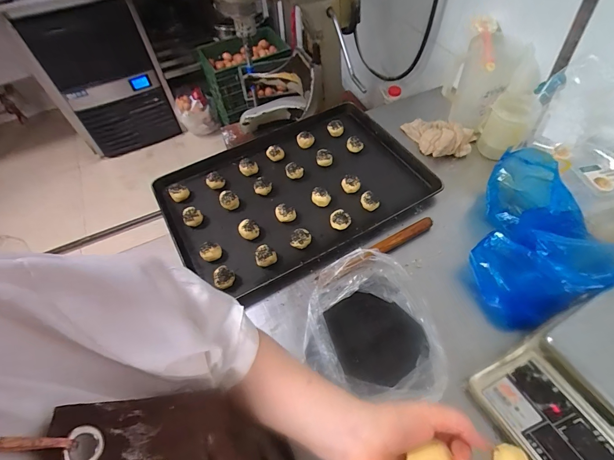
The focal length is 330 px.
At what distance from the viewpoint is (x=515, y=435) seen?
0.486m

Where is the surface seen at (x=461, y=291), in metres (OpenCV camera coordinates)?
(0.306, 0.122, 0.651)

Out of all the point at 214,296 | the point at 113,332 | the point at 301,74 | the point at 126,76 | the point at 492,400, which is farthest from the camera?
the point at 126,76

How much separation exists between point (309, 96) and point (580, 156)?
0.807 metres

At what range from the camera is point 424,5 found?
1.350 m

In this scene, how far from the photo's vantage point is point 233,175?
83.6 centimetres

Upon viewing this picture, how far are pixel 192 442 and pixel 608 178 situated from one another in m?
0.775

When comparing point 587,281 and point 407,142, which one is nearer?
point 587,281

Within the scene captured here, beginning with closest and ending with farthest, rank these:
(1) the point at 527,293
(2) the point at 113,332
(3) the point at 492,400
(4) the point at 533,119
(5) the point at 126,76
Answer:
(2) the point at 113,332 < (3) the point at 492,400 < (1) the point at 527,293 < (4) the point at 533,119 < (5) the point at 126,76

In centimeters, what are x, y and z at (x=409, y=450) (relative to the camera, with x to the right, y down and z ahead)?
(8.6, 18.6, 27.8)

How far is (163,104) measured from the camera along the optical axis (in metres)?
1.797

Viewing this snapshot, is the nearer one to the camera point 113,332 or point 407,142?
point 113,332

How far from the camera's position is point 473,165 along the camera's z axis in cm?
88.1

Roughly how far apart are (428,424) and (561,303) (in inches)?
17.31

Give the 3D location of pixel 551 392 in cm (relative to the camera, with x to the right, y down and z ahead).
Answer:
(34.0, 22.6, 45.9)

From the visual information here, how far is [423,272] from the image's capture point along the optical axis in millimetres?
676

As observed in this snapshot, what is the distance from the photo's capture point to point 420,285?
0.675 meters

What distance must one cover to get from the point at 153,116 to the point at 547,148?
1.841 metres

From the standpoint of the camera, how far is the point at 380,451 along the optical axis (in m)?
0.275

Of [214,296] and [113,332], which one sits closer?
[113,332]

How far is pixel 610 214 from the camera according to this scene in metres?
0.654

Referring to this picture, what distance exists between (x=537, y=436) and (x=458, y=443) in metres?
0.281

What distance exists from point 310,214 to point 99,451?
625mm
